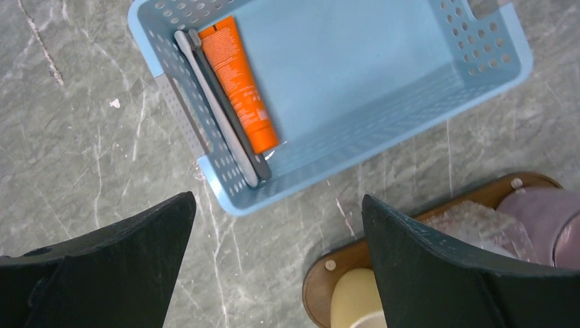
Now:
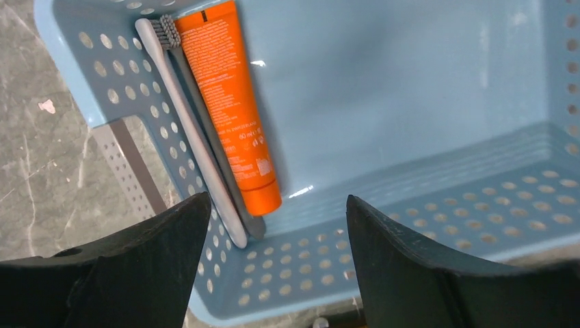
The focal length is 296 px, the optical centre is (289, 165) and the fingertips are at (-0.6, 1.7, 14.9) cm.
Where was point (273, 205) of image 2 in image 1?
[271, 142]
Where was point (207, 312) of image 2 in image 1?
[231, 205]
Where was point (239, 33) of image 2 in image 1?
[237, 33]
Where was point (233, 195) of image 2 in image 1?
[242, 140]
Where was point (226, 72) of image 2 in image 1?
[231, 56]
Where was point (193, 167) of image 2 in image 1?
[214, 124]
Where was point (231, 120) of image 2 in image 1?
[237, 85]
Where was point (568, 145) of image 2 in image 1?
[469, 69]
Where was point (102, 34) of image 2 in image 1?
[158, 33]
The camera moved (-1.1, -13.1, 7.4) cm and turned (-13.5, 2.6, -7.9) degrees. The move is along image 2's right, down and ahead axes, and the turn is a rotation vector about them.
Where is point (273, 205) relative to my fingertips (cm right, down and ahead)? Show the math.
Same point in image 1: (271, 142)
Lens distortion: small
With the camera's turn undone = (271, 142) rotated by (13.5, -2.6, 7.9) degrees = (265, 66)
Disparity in y = 66 - 205 = -139 px
Pixels from centre = 66 - 165 = -99 px
Depth = (focal length × move down - pixels from centre × move ahead) / disparity = (296 × (-13.1) - (-99) × 7.4) / (-139) = (-3877.6 - (-732.6)) / (-139) = -3145 / (-139) = 22.6 cm
Right of the camera = (x - centre x) × depth / focal length = (273 - 289) × 22.6 / 296 = -1.2 cm
Down from the camera = (y - centre y) × depth / focal length = (205 - 165) × 22.6 / 296 = 3.1 cm
From the fingertips = (right, down, depth) - fingertips = (-1.2, 3.1, 22.6) - (-0.6, 1.7, 14.9) = (-0.6, 1.4, 7.7) cm
If I closed now, would that point be between the fingertips? no
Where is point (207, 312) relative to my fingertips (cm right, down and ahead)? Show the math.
Same point in image 1: (231, 205)
Lens distortion: small
With the camera's turn undone = (231, 205) rotated by (13.5, -2.6, 7.9) degrees = (217, 126)
Disparity in y = 126 - 312 = -186 px
Pixels from centre = 126 - 165 = -39 px
Depth = (focal length × move down - pixels from centre × move ahead) / disparity = (296 × (-13.1) - (-39) × 7.4) / (-186) = (-3877.6 - (-288.6)) / (-186) = -3589 / (-186) = 19.3 cm
Right of the camera = (x - centre x) × depth / focal length = (207 - 289) × 19.3 / 296 = -5.3 cm
Down from the camera = (y - centre y) × depth / focal length = (312 - 165) × 19.3 / 296 = 9.6 cm
From the fingertips = (right, down, depth) - fingertips = (-5.3, 9.6, 19.3) - (-0.6, 1.7, 14.9) = (-4.7, 7.9, 4.4) cm
If I closed now, would that point be between the fingertips? no
